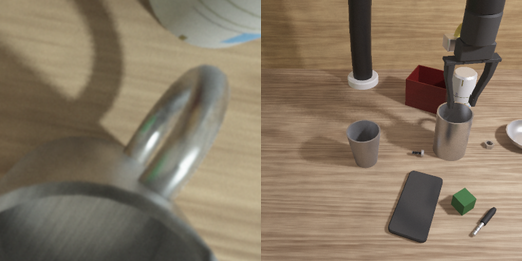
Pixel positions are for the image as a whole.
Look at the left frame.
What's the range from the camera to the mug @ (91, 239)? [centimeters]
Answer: 21.0 centimeters
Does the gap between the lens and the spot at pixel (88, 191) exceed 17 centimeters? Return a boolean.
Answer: false
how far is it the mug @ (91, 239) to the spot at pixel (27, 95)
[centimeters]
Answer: 6.4 centimeters
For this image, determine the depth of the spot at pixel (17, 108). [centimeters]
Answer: 20.8 centimeters
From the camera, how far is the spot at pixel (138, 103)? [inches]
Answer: 8.3 inches
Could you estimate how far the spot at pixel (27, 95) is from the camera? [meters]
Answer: 0.208 meters
